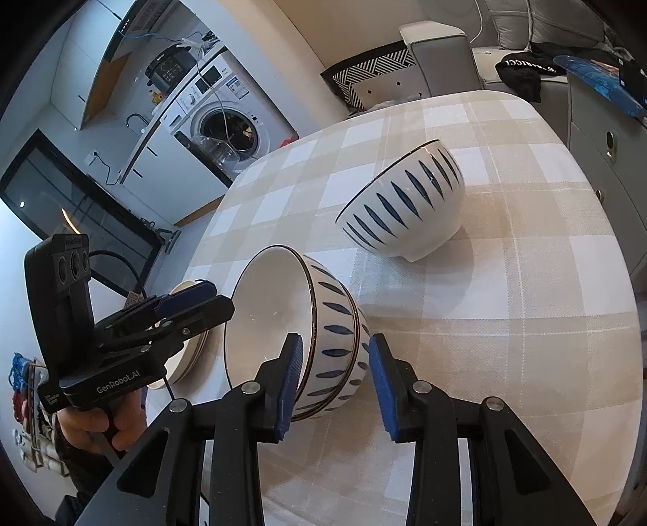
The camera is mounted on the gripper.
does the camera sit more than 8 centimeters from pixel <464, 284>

Yep.

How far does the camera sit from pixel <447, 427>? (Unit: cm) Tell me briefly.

Roughly 5.4 centimeters.

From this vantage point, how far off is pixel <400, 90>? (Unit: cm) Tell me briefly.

Estimated at 113.2 centimeters.

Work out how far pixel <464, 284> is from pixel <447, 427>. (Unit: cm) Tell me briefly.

Close to 16.0 centimeters.

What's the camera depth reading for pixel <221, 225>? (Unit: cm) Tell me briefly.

Maybe 48.5 centimeters.

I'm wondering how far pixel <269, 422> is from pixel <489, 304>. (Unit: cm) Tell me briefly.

Just about 18.1 centimeters.

